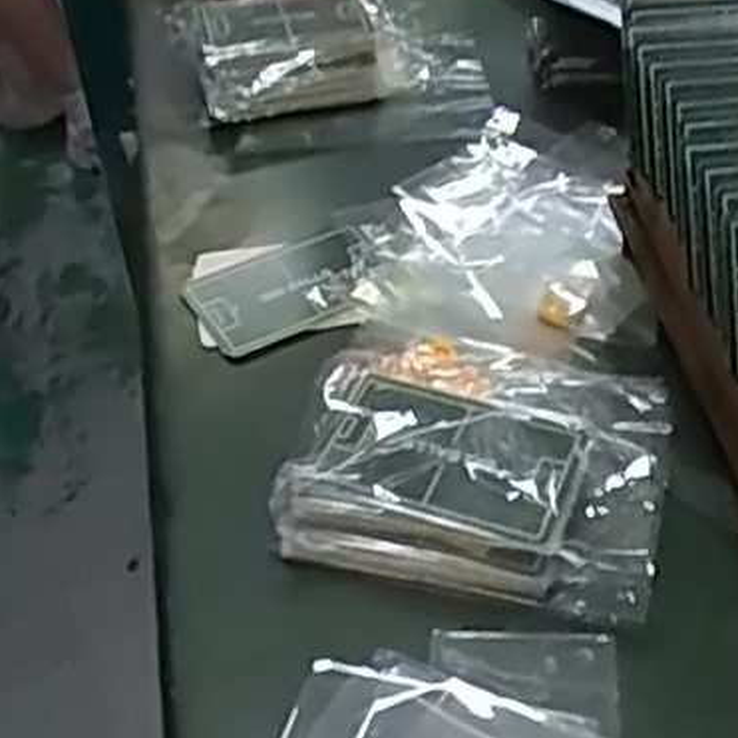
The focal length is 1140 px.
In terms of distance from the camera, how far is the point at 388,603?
1.216 feet

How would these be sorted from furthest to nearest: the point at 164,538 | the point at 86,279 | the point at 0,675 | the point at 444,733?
the point at 86,279 > the point at 0,675 > the point at 164,538 > the point at 444,733

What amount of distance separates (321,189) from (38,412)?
1071 millimetres

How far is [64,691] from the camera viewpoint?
4.056 ft

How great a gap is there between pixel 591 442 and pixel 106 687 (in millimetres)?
952

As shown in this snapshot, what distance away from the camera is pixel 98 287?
1686 mm

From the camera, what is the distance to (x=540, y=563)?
0.364m

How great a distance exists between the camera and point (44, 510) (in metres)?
1.450

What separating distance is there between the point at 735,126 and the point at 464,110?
241 mm

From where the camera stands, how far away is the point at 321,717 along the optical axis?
0.346 m

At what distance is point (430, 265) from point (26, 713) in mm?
896

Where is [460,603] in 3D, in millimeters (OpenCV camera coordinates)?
(30, 75, 366)

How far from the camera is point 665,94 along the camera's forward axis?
0.401 m

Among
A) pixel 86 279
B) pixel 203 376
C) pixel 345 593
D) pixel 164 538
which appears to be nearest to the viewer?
pixel 345 593

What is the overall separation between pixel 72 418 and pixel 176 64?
0.959 m

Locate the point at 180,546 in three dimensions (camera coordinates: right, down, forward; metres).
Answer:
(-0.064, 0.061, 0.411)

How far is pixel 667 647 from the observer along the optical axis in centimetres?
35.0

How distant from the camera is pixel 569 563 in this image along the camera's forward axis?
36.3 centimetres

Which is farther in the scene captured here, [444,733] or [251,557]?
[251,557]

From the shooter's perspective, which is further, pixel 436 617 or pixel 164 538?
pixel 164 538

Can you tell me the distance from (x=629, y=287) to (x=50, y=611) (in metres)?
1.012

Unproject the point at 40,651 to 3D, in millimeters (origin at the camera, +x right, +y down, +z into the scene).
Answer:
(-340, 296, 1275)

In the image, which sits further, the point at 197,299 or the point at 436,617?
the point at 197,299
